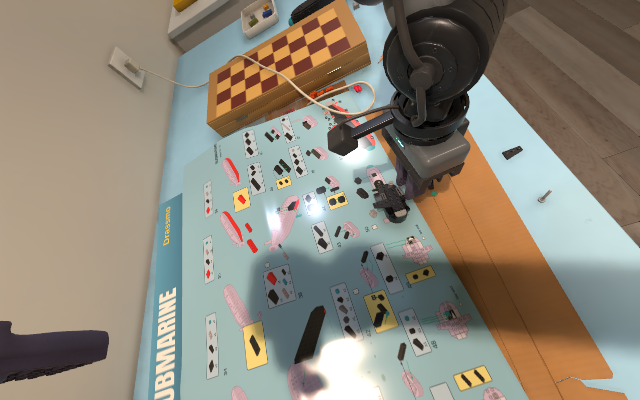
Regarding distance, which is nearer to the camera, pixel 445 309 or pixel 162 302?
pixel 445 309

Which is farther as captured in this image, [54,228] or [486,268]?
[54,228]

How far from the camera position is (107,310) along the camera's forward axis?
452 millimetres

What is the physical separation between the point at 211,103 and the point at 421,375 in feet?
2.242

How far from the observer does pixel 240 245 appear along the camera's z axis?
1.332 feet

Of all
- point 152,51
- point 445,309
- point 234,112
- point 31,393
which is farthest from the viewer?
point 152,51

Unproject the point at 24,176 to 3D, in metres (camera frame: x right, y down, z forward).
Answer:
(-0.498, -0.040, 0.413)

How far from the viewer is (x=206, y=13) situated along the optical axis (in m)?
0.908

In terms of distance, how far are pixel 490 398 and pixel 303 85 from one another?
596mm

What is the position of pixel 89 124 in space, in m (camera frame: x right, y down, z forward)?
(-0.514, -0.168, 0.547)

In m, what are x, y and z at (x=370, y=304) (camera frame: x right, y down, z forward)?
(0.067, 0.139, 0.325)

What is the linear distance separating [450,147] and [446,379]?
25.5 centimetres

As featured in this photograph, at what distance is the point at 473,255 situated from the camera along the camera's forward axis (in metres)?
0.325

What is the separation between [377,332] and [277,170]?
31.3 cm

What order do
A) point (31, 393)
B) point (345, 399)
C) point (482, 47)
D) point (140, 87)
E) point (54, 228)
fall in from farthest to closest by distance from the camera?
point (140, 87) → point (54, 228) → point (31, 393) → point (345, 399) → point (482, 47)

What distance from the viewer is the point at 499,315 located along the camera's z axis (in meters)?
0.291

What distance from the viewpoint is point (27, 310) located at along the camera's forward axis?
0.361 metres

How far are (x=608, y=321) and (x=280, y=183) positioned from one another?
1.478 ft

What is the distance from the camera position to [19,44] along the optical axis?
478 mm

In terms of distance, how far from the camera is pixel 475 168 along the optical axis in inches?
14.51

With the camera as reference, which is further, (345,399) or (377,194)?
(377,194)

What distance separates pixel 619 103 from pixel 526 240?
48.56 inches

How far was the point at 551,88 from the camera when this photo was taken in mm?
1105
